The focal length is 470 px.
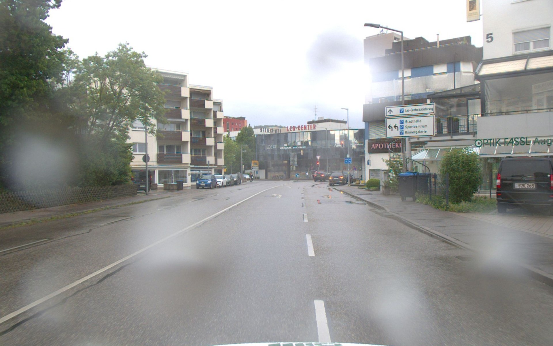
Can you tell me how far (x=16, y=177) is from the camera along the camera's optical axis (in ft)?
67.5

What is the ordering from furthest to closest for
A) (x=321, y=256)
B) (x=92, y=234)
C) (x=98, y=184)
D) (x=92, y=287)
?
(x=98, y=184), (x=92, y=234), (x=321, y=256), (x=92, y=287)

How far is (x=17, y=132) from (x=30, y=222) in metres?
6.06

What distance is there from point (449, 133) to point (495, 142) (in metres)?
2.89

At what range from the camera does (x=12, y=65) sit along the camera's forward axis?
1927 cm

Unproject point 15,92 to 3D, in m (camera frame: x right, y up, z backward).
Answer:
(-10.74, 2.98, -18.78)

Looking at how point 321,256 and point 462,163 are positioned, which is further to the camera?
point 462,163

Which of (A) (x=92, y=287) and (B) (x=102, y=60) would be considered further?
(B) (x=102, y=60)

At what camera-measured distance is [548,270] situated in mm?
6792

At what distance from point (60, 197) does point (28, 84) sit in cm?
613

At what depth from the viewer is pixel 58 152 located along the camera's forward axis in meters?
24.2

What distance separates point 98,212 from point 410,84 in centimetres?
4258

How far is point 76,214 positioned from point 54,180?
4.18 metres

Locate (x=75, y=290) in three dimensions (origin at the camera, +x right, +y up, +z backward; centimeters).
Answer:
(-270, -150, -610)

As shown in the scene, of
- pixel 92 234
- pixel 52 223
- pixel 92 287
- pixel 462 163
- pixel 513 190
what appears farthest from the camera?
pixel 462 163

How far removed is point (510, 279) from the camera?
264 inches

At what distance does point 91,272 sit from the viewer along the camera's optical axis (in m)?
7.12

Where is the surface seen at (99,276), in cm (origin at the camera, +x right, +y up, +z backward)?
(-263, -148, -676)

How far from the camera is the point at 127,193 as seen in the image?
31.6m

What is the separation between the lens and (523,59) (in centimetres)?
2674

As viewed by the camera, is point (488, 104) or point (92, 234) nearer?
point (92, 234)

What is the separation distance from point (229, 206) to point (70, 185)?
35.6 feet

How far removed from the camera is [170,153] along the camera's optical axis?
193 ft
